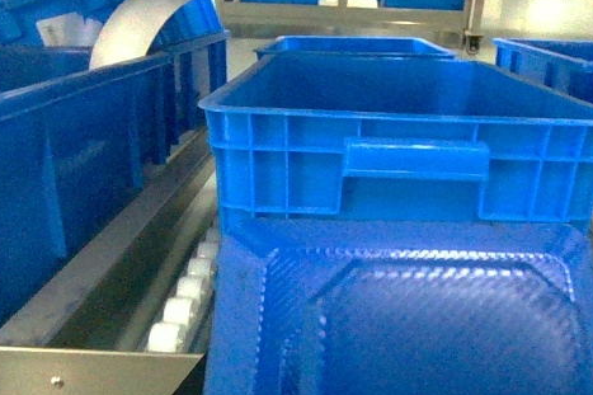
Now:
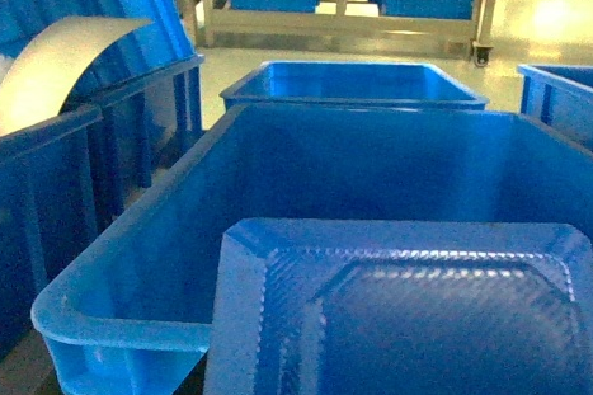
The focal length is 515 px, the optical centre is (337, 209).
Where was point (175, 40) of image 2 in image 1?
[209, 15]
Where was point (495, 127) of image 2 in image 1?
[462, 71]
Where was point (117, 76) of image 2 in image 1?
[175, 37]
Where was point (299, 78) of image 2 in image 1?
[309, 50]
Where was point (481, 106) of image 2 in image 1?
[452, 57]
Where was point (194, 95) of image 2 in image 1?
[222, 63]
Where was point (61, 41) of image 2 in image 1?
[142, 5]
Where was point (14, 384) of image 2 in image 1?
[136, 217]
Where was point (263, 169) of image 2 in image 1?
[287, 104]
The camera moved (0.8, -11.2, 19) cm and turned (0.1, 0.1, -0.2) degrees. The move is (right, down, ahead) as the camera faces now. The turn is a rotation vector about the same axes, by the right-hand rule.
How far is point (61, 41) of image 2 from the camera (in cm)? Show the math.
Same point in image 1: (142, 5)
Lens distortion: small
Corrected for the turn = (142, 5) rotated by (-0.1, -0.1, 0.2) degrees = (142, 5)
Shift in x = 142 - 61 = 81 px
Pixels from centre = 142 - 337 = -195 px
Depth = (focal length * move right - pixels from centre * move ahead) / shift = (515 * 0.8 - (-195) * 19) / 81 = (412 - (-3705)) / 81 = 4117 / 81 = 50.8 cm
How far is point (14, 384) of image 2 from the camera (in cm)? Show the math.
Same point in image 1: (136, 217)
Lens distortion: small
Corrected for the turn = (136, 217) rotated by (-0.1, -0.1, 0.2) degrees = (135, 217)
Shift in y = 217 - 384 = -167 px
Pixels from centre = 217 - 209 = 8 px
Depth = (focal length * move down - pixels from centre * move ahead) / shift = (515 * (-11.2) - 8 * 19) / (-167) = (-5768 - 152) / (-167) = -5920 / (-167) = 35.4 cm
